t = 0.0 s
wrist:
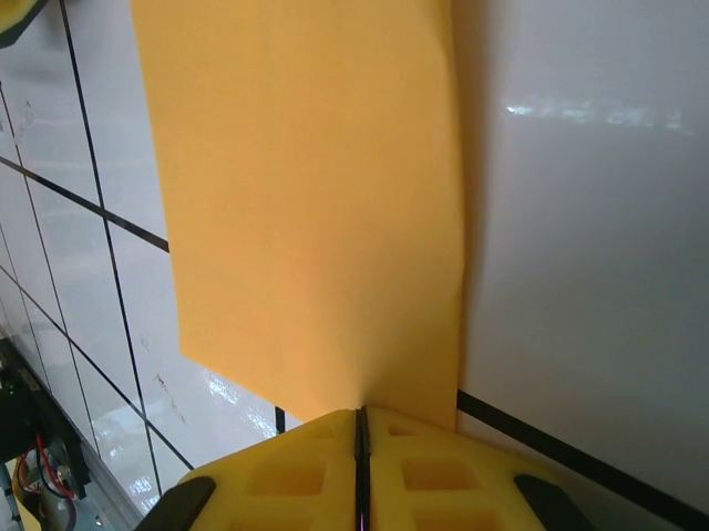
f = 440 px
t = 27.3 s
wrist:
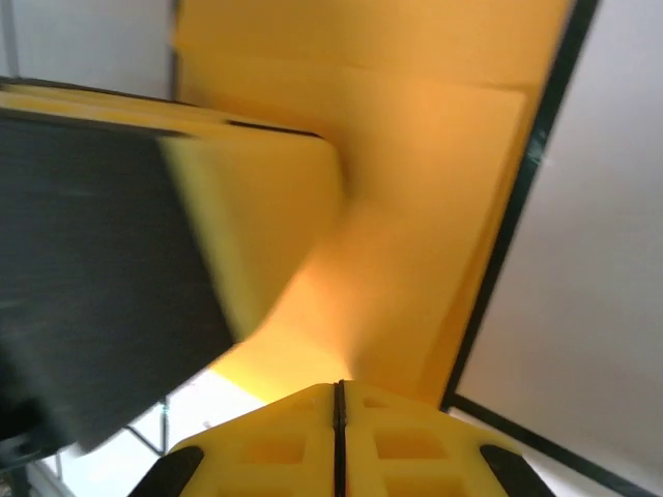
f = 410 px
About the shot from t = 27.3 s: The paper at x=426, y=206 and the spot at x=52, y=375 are 74 millimetres apart.
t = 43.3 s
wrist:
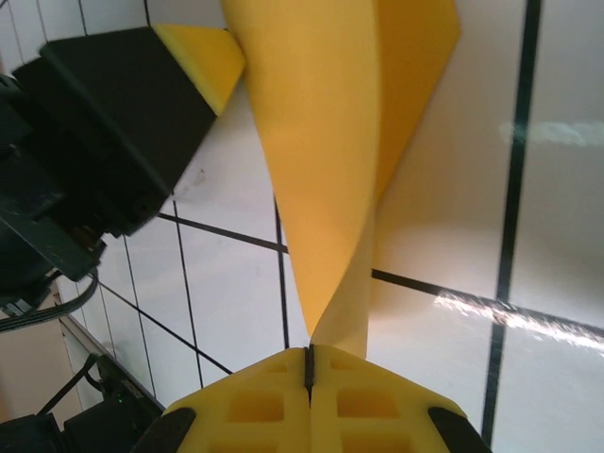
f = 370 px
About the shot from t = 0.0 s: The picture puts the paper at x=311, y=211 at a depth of 87 millimetres.
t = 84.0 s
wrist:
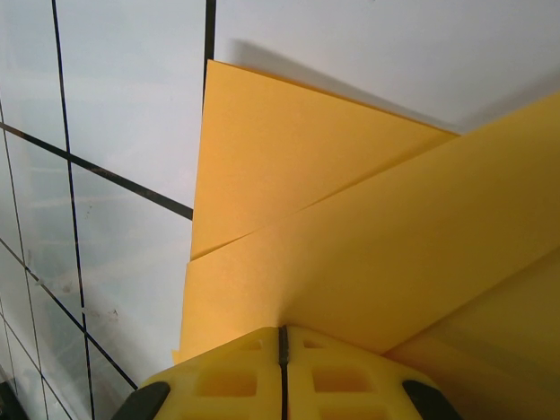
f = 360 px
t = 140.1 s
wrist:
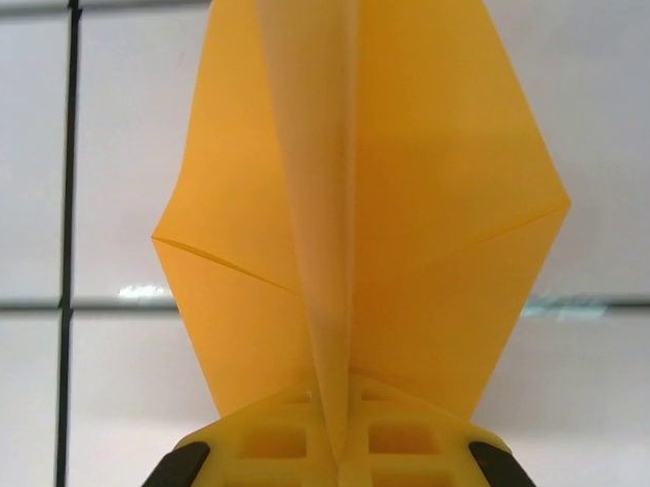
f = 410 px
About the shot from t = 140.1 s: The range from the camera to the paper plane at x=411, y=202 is 107 millimetres.
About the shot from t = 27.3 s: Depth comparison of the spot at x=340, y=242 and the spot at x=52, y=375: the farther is the spot at x=340, y=242.
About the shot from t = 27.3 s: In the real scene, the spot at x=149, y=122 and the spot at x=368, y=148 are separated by 46 millimetres, point to point.
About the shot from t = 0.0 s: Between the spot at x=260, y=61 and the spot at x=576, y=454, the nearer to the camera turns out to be the spot at x=576, y=454.
